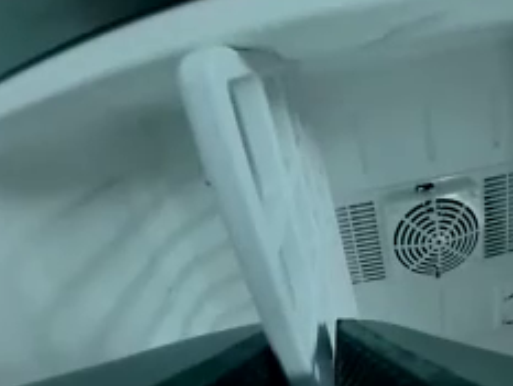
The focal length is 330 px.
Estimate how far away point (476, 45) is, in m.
0.24
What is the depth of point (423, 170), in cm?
27.7
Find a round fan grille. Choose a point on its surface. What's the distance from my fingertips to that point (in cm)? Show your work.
Where the fingertips would meet: at (330, 319), depth ~ 11.0 cm
Round fan grille: at (439, 232), depth ~ 29.5 cm
Forward = object depth - fingertip depth = 29.5 - 11.0 = 18.5 cm
Right of the fingertips ~ 11.4 cm
Down from the fingertips ~ 0.8 cm
Straight-line distance = sqrt(forward**2 + right**2 + down**2) = sqrt(18.5**2 + 11.4**2 + 0.8**2) = 21.7 cm
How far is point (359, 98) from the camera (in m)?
0.26
